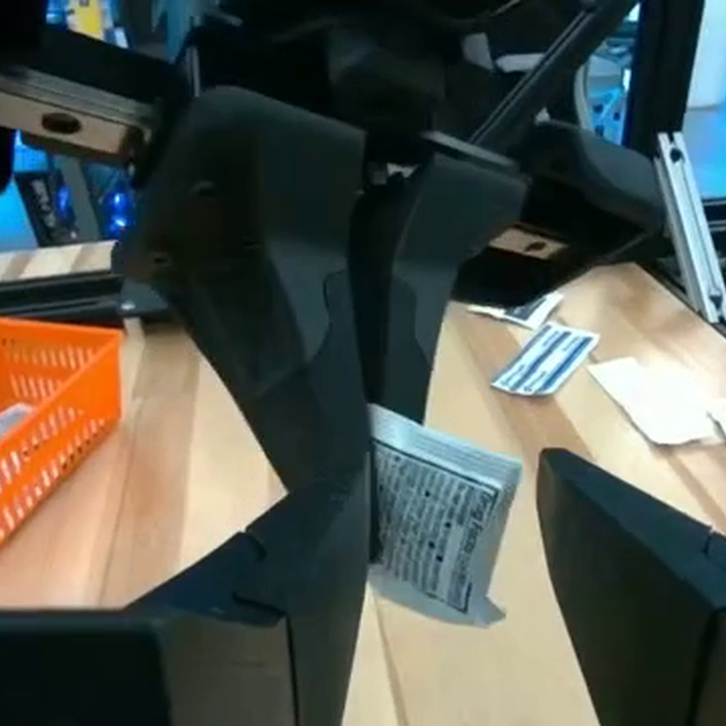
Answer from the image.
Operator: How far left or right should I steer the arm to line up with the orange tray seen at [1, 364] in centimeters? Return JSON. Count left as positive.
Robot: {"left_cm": 27.4}
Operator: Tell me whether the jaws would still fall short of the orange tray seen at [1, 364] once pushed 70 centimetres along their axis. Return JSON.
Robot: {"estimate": false}
